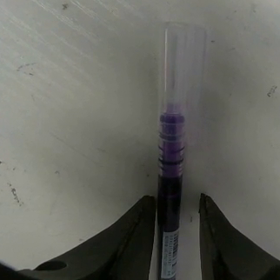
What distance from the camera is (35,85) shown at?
0.13 metres

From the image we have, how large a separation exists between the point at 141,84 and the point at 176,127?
0.065 feet

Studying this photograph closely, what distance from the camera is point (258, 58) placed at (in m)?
0.11

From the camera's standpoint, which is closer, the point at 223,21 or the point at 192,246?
the point at 223,21

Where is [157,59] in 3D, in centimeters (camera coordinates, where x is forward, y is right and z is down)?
(12.0, 0.6, -2.8)

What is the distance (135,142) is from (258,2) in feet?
0.22

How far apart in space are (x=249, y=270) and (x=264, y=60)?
7.5 centimetres

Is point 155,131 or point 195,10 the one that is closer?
point 195,10

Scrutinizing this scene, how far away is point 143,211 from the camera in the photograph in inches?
4.81

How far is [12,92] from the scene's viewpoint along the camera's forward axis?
5.26 inches

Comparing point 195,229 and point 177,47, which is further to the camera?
point 195,229

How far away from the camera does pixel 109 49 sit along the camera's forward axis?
121 mm

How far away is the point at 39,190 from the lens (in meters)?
0.15

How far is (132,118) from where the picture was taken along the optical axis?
13.1 centimetres

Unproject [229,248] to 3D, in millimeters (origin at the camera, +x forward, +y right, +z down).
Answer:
(84, 23, 28)

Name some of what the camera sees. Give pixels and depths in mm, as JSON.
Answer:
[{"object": "purple pen", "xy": [171, 170], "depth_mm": 131}]

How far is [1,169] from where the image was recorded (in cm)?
15.1

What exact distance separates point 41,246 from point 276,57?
0.14m
